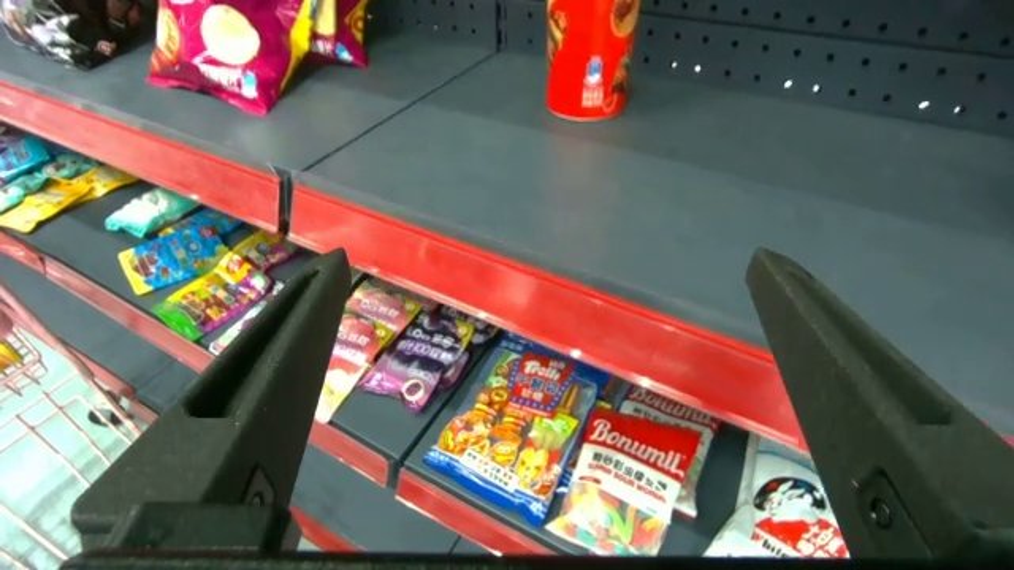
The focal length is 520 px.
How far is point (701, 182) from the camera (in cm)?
34.8
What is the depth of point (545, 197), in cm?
33.6
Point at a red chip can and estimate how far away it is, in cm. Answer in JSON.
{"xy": [590, 24], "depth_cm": 36.3}
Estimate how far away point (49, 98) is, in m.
0.50
